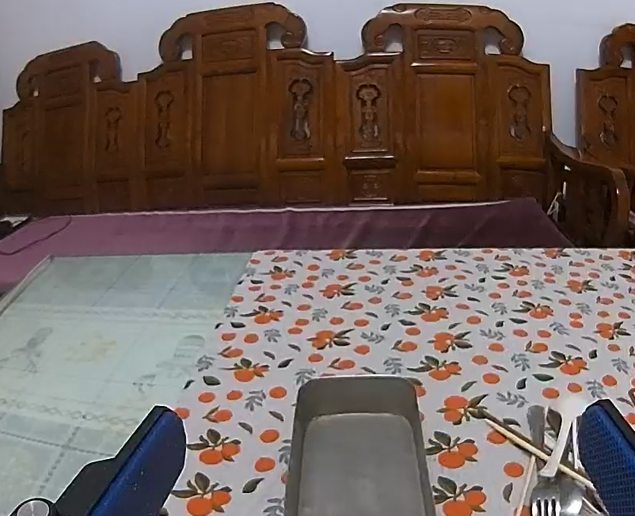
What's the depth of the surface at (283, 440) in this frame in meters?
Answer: 0.50 m
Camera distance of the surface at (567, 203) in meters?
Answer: 1.23 m
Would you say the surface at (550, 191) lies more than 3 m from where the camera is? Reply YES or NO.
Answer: NO
